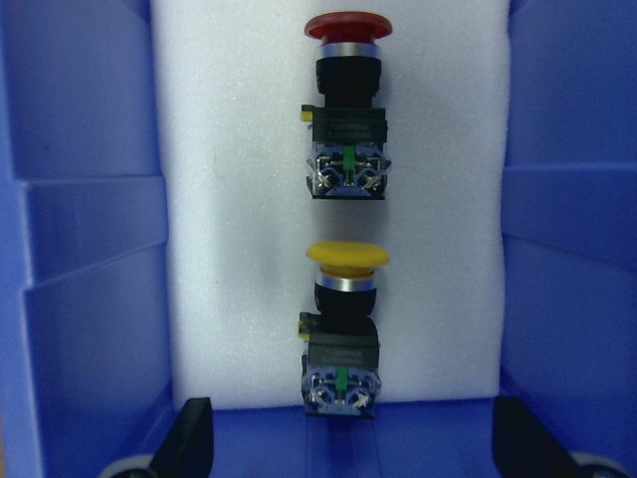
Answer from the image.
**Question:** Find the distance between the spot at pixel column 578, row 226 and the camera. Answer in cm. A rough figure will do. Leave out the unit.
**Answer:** 17

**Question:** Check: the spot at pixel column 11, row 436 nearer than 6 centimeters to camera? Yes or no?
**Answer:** No.

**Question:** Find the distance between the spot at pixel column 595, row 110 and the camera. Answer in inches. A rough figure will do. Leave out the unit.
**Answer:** 6

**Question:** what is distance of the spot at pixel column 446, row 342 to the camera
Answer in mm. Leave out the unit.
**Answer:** 239

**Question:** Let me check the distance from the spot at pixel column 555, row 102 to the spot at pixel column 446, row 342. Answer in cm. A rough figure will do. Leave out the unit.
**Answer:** 12

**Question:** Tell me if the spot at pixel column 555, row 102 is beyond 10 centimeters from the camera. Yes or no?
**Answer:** Yes.

